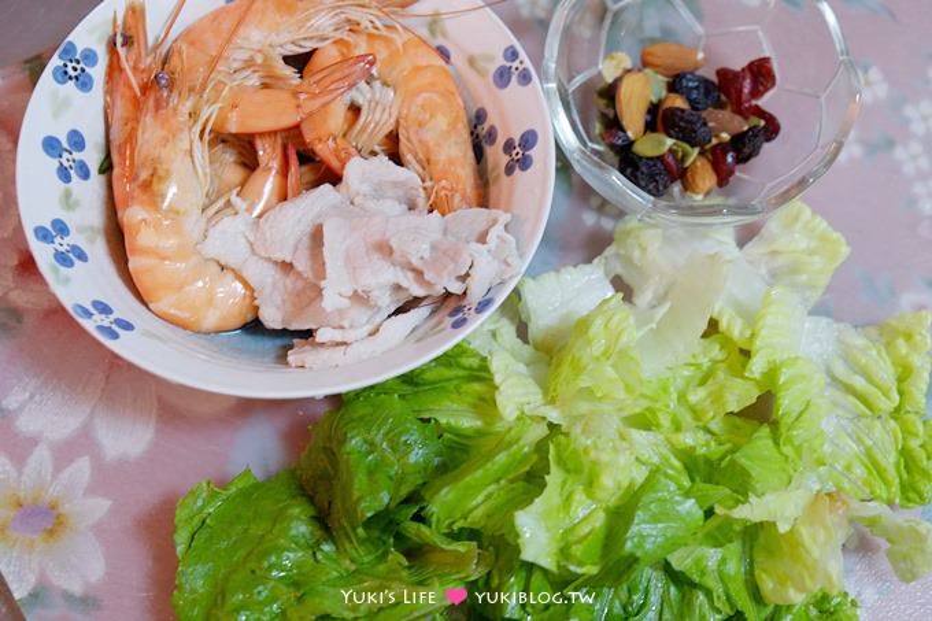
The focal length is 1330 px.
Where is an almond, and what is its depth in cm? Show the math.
Position in the image: (633, 103)
Edges: (632, 139), (635, 71)
Apparent span = √((635 - 632)² + (139 - 71)²) = 68 px
Real span ≈ 2.3 cm
Distance = focal length × real span / apparent span = 1330 × 2.3 / 68 = 45.0 cm
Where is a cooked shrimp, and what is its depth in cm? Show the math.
Position in the image: (403, 111)
Edges: (324, 47), (481, 191)
Apparent span = √((481 - 324)² + (191 - 47)²) = 213 px
Real span ≈ 6.7 cm
Distance = focal length × real span / apparent span = 1330 × 6.7 / 213 = 41.8 cm
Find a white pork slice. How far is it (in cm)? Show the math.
Position in the image: (359, 347)
Edges: (288, 363), (432, 310)
Apparent span = √((432 - 288)² + (363 - 310)²) = 153 px
Real span ≈ 4.5 cm
Distance = focal length × real span / apparent span = 1330 × 4.5 / 153 = 39.1 cm
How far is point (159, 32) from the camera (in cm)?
41.1
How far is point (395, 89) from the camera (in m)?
0.422
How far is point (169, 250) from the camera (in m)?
0.387
